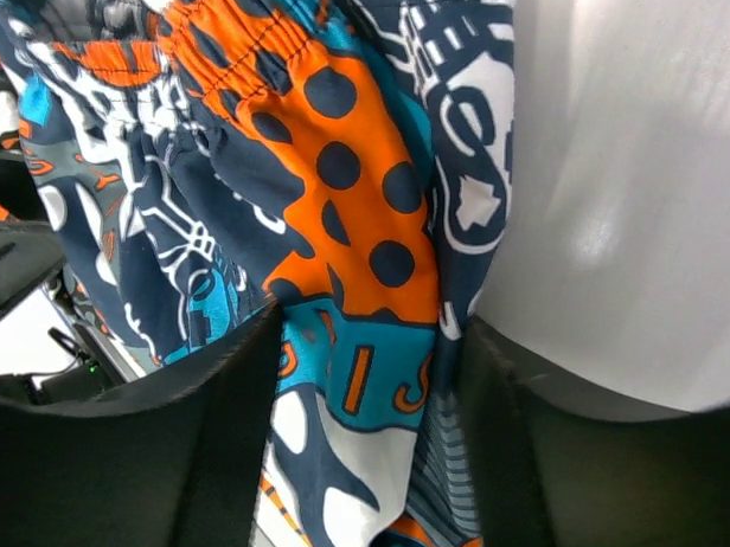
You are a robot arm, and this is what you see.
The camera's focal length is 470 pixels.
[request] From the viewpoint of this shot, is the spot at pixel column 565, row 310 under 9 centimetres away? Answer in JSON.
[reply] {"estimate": false}
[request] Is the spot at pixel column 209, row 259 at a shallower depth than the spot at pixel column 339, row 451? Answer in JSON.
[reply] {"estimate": false}
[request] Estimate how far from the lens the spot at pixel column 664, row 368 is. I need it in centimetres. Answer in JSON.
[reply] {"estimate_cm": 12.1}
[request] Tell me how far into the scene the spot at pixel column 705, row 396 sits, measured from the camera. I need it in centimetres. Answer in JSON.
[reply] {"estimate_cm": 11.5}
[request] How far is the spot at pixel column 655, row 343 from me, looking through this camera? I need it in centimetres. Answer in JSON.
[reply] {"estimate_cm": 12.1}
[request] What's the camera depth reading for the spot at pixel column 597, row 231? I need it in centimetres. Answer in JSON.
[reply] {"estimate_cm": 12.3}
